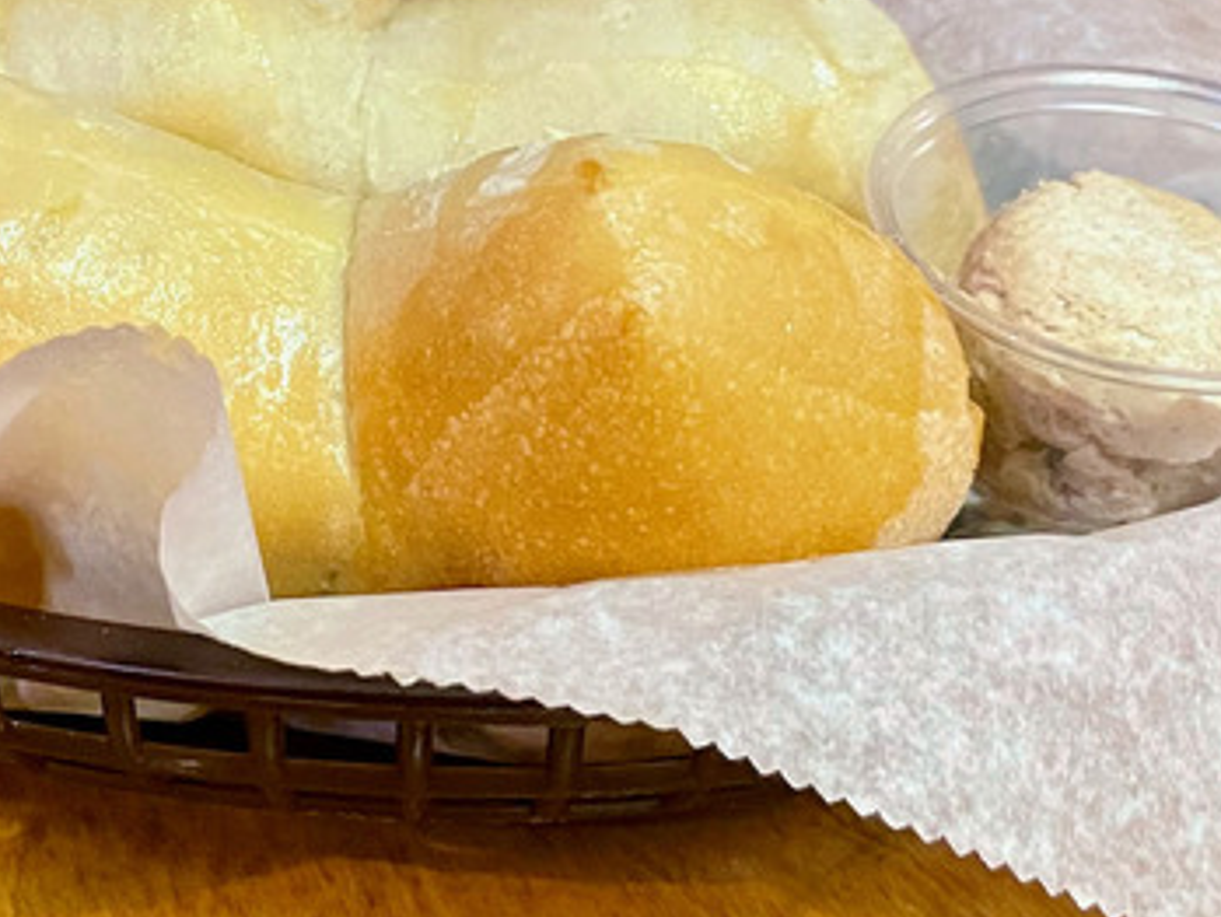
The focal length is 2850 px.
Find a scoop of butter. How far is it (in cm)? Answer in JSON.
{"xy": [1124, 316], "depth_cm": 35.2}
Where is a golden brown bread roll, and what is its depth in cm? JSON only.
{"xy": [397, 337], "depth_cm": 33.3}
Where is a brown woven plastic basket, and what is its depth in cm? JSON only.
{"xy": [246, 719], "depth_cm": 31.8}
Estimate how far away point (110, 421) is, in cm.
31.4
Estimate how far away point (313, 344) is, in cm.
33.9
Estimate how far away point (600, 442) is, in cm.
32.2
